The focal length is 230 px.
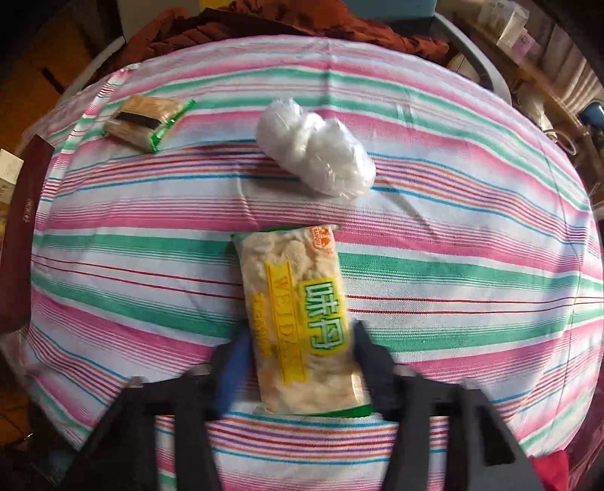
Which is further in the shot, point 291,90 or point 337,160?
point 291,90

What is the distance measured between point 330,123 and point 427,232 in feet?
0.304

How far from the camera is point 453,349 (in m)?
0.121

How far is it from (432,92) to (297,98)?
0.495 ft

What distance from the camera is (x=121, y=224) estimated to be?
0.453 ft

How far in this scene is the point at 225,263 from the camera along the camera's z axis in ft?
0.439

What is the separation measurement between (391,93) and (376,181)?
0.369 ft

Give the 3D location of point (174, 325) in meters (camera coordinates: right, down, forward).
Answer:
(-0.078, 0.038, 0.125)

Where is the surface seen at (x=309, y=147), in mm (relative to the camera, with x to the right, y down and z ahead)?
(5, -65, 117)

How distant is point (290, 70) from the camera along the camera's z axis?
0.169 meters

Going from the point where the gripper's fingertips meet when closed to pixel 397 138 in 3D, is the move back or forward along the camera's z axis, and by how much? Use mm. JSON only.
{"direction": "forward", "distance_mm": 24}

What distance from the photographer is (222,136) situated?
153 mm

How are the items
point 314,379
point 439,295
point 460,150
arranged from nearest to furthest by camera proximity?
point 314,379, point 439,295, point 460,150

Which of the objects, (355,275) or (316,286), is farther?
(355,275)

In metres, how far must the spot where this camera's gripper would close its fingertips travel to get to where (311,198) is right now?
0.079

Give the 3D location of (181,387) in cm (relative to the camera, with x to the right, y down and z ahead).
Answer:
(-4.2, 4.4, 6.6)

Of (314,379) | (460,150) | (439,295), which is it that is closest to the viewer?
(314,379)

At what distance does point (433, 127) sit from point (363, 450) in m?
0.256

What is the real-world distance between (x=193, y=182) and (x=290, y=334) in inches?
4.79

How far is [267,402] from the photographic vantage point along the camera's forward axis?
10.4 centimetres

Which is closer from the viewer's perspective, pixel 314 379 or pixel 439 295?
pixel 314 379

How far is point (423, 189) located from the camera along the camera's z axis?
14.4cm

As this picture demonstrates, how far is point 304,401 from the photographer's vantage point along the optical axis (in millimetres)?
102

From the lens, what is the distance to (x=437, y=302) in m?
0.128

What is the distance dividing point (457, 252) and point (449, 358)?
73 mm

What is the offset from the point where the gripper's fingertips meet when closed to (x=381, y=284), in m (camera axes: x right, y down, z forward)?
(0.047, -0.025, 0.002)

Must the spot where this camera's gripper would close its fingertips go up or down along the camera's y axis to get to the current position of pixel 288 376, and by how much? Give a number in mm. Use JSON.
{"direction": "down", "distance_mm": 19}
